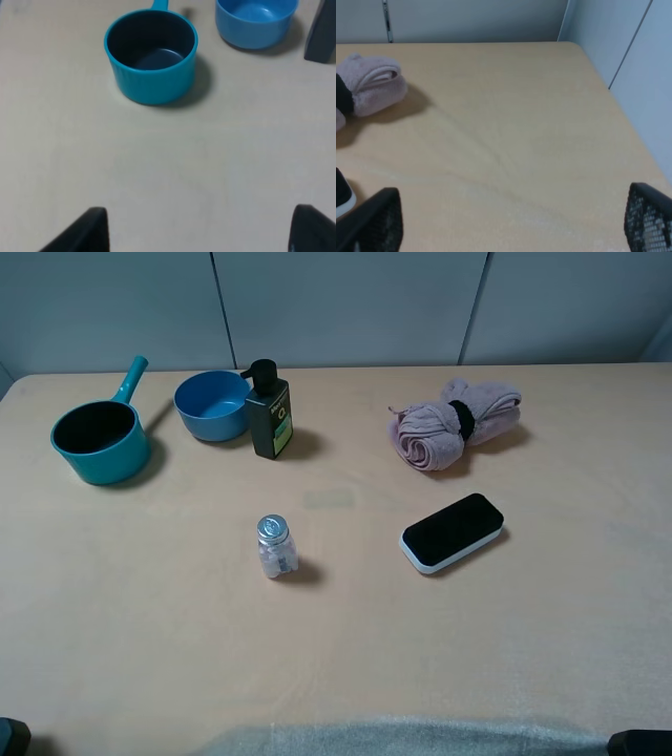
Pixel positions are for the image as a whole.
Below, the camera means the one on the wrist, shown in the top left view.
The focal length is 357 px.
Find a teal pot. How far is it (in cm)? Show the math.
Pixel: (152, 56)
Opposite edges: (134, 12), (176, 98)
Size in pixels = √((176 − 134)² + (98 − 12)²) = 96 px
True size ≈ 11.9 cm
Distance = focal length × true size ÷ size in pixels = 357 × 11.9 ÷ 96 = 44.3 cm
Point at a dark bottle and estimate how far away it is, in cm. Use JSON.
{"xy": [329, 28], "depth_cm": 43.5}
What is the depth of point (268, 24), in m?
0.453
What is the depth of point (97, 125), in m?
0.433
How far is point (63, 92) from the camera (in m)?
0.459
